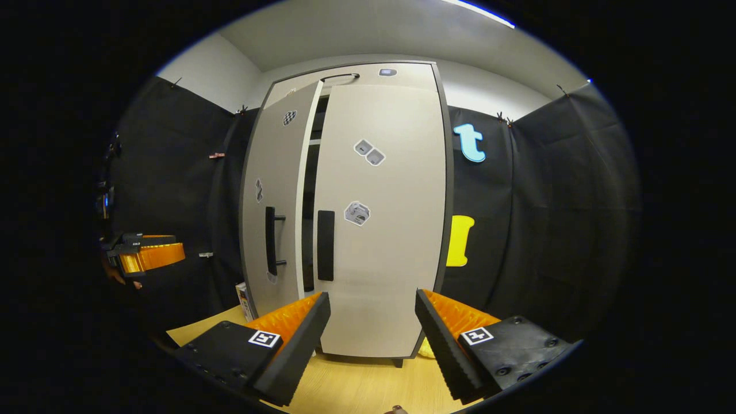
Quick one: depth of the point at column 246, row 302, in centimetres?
49.2 cm
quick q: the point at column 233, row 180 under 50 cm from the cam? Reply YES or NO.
NO
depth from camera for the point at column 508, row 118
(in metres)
0.920 m
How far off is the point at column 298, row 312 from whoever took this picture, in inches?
4.1 in
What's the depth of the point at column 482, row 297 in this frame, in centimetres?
94.1 cm
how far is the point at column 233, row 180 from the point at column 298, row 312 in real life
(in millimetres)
1150 mm
